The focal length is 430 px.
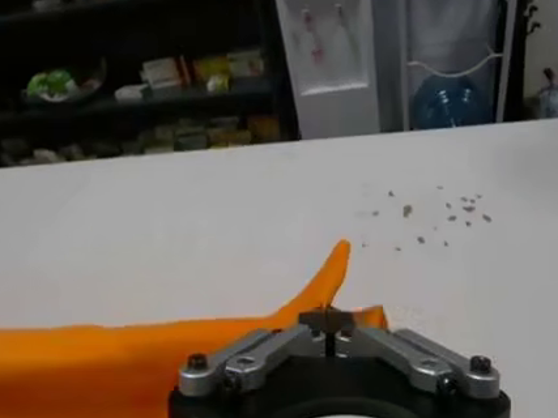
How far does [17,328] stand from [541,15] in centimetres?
189.7

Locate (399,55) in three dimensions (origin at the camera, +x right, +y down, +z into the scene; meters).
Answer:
(0.485, -0.616, 1.696)

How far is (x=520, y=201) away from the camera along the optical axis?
0.37 m

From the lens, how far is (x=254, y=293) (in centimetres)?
35.7

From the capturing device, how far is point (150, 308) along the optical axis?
0.37 metres

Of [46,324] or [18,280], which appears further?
[18,280]

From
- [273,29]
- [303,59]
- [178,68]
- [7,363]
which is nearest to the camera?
[7,363]

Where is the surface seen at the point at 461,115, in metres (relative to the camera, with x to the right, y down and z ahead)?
(0.667, -0.339, 1.518)

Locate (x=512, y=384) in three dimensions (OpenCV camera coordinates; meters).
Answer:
(0.143, 0.107, 0.250)

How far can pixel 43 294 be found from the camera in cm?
41.4

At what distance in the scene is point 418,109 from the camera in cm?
159.6

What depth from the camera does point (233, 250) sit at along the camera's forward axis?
40.6cm

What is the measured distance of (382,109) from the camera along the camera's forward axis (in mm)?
1740

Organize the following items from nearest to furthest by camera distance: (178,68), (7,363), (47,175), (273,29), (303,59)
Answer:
(7,363), (47,175), (303,59), (273,29), (178,68)

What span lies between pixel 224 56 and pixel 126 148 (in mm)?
679

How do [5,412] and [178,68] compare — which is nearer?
[5,412]

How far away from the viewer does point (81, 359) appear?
26.0 centimetres

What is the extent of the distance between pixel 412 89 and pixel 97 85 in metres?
1.33

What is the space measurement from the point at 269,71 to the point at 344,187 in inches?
54.08

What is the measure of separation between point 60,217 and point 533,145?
1.770ft

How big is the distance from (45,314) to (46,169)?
1.035 feet

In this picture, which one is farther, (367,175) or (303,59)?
(303,59)

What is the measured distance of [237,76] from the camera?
69.82 inches
